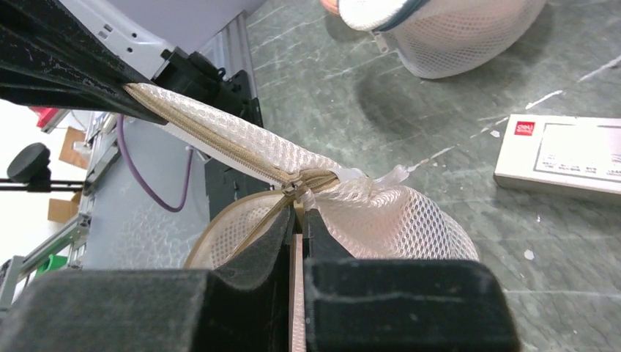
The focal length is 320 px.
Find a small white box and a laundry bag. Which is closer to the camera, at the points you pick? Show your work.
Small white box: at (559, 158), depth ≈ 23.0 cm
Laundry bag: at (447, 34), depth ≈ 28.4 cm
Comparison: 23.0 < 28.4
Closer to the camera: small white box
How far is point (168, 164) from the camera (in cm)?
60.4
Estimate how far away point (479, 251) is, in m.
0.266
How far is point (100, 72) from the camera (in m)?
0.146
